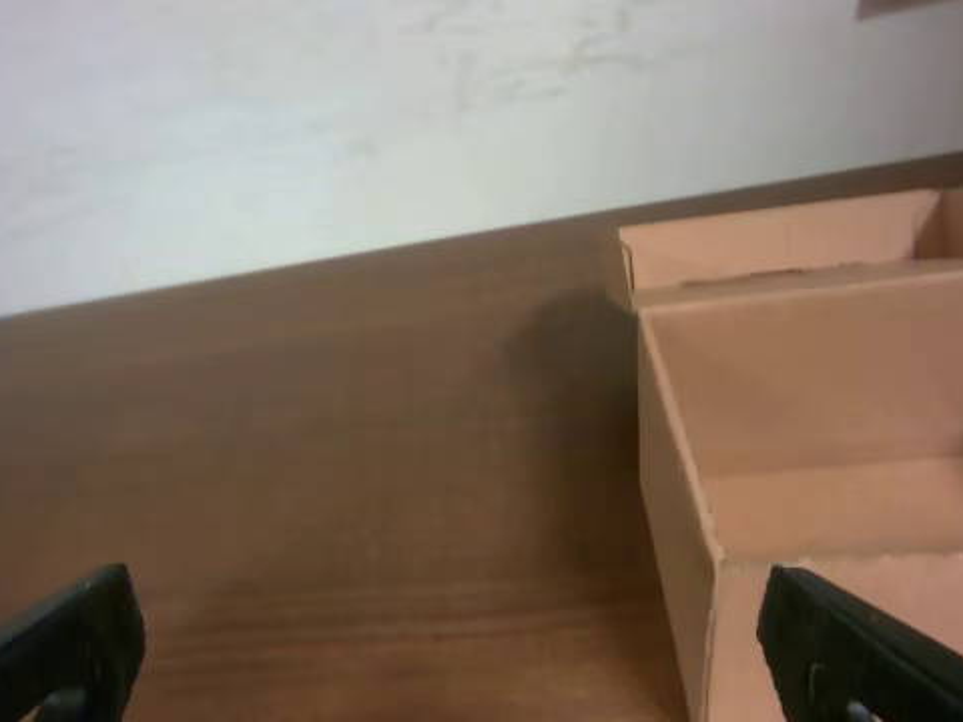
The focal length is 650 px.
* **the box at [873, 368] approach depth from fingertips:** 187 millimeters.
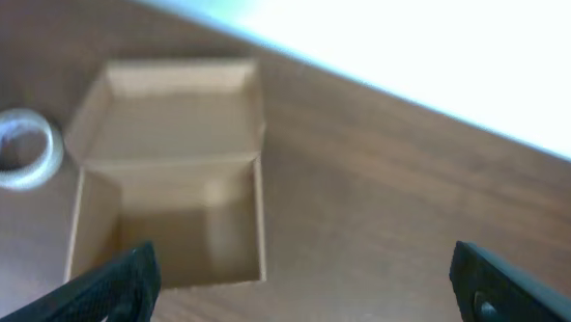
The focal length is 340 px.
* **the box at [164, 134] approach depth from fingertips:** 288 millimeters.
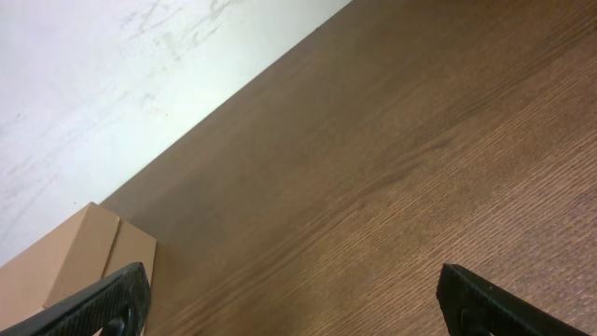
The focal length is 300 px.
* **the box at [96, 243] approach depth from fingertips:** 192 millimeters.
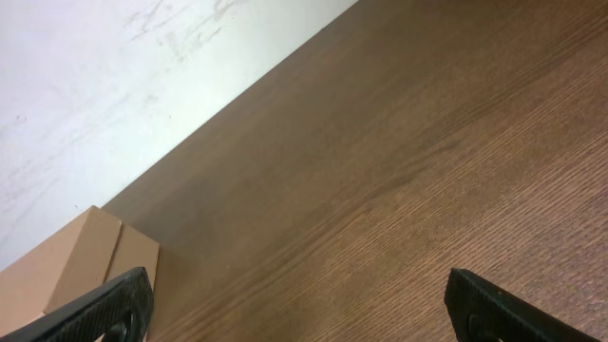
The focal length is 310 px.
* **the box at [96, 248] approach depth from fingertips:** 189 millimeters.
